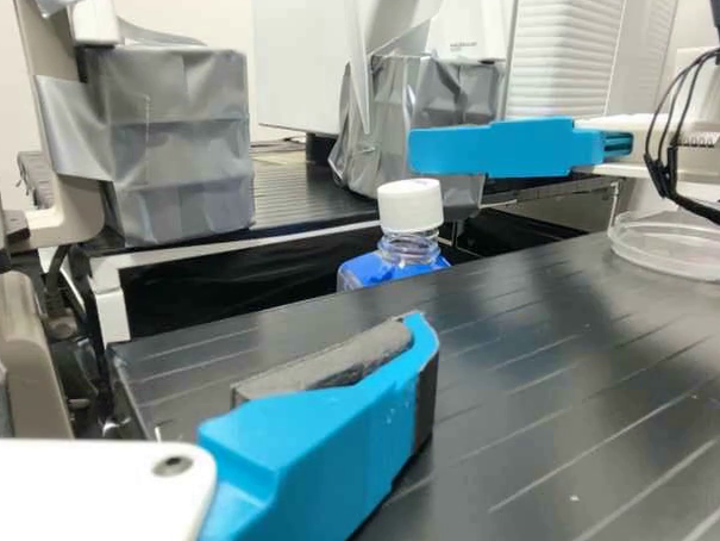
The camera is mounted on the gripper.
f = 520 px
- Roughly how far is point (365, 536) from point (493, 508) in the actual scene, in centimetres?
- 3.4 cm
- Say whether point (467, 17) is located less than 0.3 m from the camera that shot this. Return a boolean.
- false
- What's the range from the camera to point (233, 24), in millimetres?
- 1014 mm
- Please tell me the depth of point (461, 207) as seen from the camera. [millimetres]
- 443 mm
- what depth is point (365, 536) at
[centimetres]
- 12.4 cm
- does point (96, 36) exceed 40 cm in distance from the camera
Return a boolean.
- false
